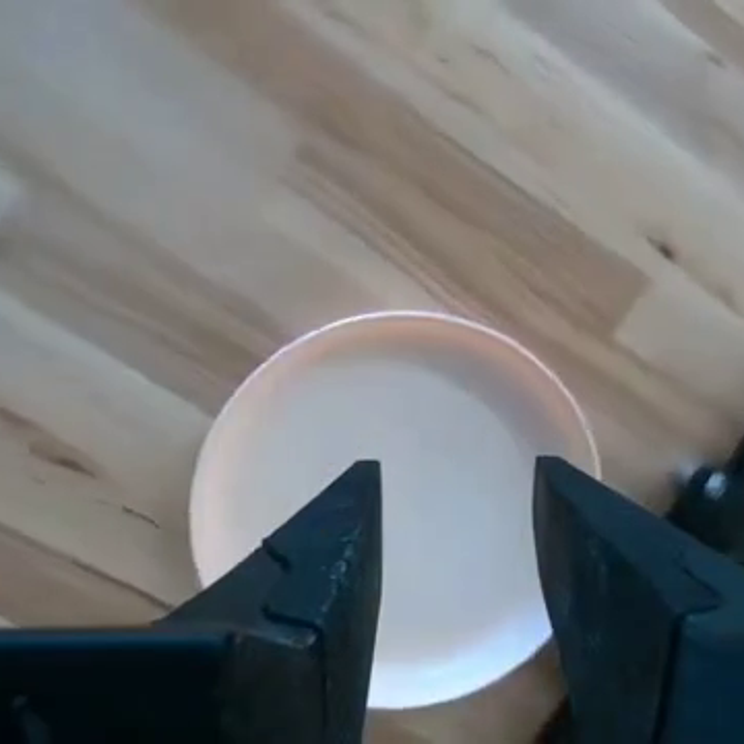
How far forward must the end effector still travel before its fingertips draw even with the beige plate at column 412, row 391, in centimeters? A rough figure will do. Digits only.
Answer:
19
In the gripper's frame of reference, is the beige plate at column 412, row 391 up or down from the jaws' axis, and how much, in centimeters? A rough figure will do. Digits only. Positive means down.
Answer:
6
